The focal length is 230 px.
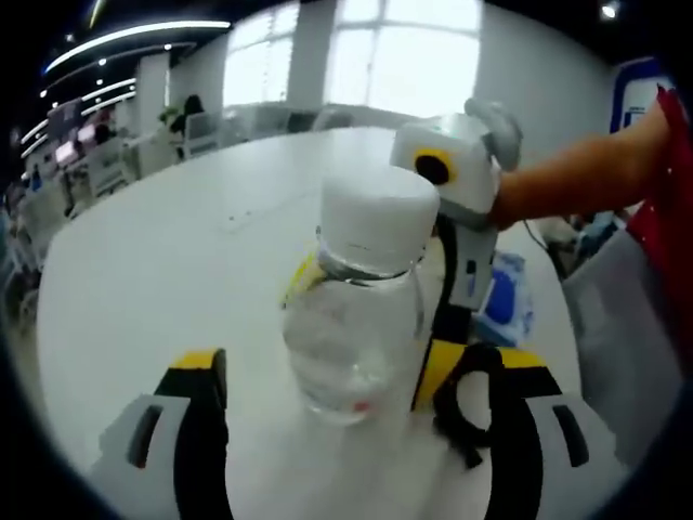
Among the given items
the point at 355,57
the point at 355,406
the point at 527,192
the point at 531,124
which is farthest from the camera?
the point at 355,57

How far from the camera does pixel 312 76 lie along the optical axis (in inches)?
90.89

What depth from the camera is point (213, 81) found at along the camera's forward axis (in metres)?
2.826

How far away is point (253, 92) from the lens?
276.5 centimetres

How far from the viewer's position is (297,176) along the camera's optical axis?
548 millimetres

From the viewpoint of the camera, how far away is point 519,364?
0.070 metres

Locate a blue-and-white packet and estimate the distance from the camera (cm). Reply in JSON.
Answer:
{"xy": [504, 298], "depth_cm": 26.4}

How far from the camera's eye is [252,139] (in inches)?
81.18

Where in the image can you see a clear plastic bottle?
(357, 326)

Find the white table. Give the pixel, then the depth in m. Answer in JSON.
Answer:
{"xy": [162, 250], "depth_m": 0.264}

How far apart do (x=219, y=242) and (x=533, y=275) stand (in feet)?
1.782

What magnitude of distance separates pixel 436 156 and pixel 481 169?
0.027 meters

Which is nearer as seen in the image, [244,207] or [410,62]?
[244,207]

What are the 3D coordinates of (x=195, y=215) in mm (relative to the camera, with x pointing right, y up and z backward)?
(-303, 75, -352)

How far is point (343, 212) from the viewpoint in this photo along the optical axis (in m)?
0.052

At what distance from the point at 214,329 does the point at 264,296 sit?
6.9 cm

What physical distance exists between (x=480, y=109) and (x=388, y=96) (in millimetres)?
2664

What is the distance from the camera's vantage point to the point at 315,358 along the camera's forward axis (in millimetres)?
78

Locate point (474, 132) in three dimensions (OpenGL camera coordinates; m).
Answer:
(0.070, 0.072, -0.108)

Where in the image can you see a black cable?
(466, 417)

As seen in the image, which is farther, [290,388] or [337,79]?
[337,79]
